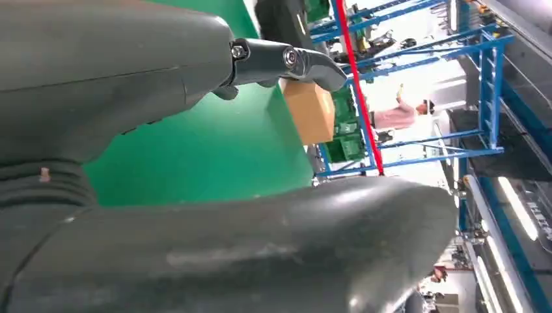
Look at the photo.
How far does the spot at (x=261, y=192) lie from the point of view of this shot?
approximately 0.678 meters

